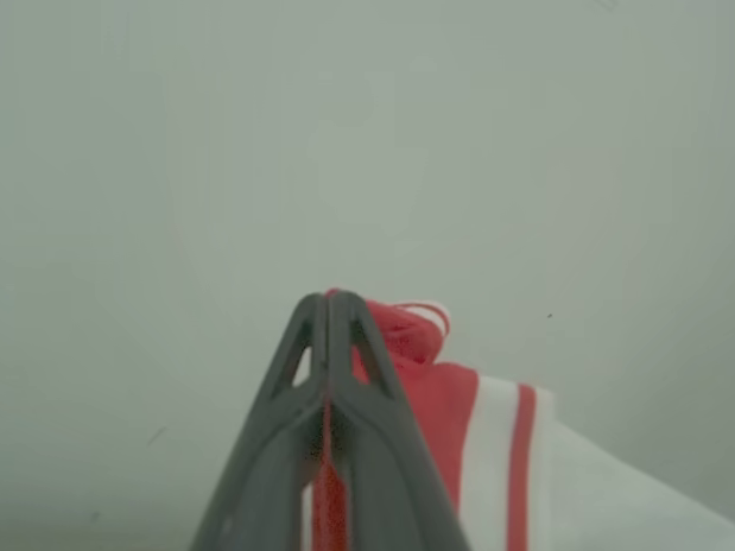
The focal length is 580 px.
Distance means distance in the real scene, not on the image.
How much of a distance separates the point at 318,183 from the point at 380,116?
77mm

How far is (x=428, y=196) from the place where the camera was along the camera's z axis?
548 millimetres

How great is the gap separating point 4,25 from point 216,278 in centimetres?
23.3

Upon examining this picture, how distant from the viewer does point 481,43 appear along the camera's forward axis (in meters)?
0.52

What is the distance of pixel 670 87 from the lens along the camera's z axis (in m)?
0.62

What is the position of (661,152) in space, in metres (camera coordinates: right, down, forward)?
(0.318, -0.133, 0.651)

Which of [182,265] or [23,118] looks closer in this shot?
[23,118]

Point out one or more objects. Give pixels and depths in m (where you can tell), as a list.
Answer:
- red garment (443, 400)
- pale wall (33, 80): 0.371 m

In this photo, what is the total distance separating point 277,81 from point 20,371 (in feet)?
1.00

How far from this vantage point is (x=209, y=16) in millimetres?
410

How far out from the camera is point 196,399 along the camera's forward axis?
509 millimetres

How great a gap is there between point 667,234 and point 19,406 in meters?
0.70

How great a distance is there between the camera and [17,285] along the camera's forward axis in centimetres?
40.7

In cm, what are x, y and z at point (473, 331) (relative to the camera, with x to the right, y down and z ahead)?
(11.4, 6.2, 63.2)

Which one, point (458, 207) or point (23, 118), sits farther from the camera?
point (458, 207)

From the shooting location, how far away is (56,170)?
1.295 feet

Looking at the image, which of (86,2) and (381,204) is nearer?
(86,2)

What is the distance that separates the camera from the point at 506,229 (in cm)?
60.3
